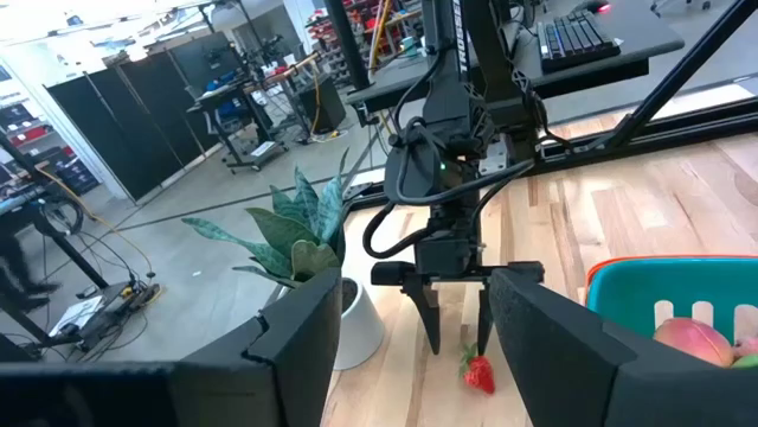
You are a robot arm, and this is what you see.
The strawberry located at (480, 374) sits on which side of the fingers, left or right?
right
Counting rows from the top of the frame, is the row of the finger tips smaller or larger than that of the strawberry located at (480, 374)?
smaller
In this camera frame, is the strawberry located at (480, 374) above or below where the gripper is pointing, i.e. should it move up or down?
down
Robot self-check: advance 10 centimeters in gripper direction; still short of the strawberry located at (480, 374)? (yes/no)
yes
